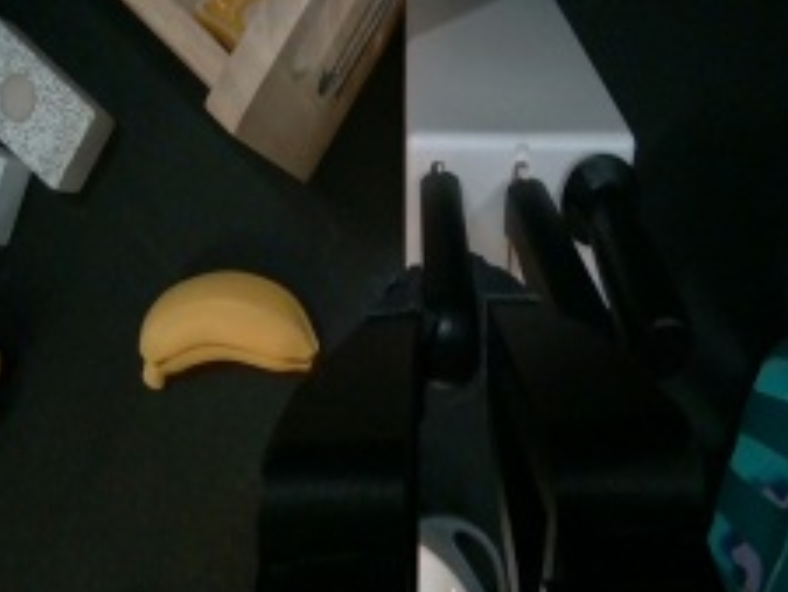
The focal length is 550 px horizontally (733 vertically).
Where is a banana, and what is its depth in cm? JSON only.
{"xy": [239, 327], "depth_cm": 26.5}
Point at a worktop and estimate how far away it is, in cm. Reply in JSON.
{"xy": [110, 267], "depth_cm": 29.1}
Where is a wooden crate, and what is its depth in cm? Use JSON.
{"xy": [295, 19], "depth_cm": 17.0}
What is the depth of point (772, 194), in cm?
28.2
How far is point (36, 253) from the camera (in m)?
0.294
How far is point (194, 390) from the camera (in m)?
0.287
